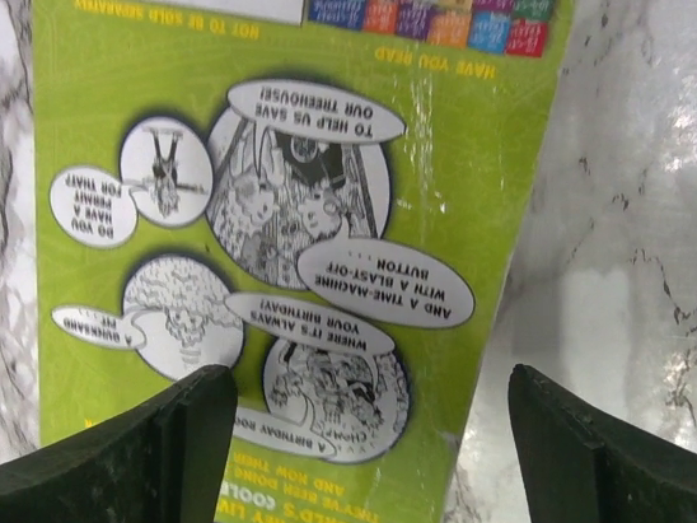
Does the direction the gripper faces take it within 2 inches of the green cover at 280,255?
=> Yes.
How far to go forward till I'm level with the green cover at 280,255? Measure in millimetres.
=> The approach depth from the fingertips to the green cover at 280,255 is about 17 millimetres.
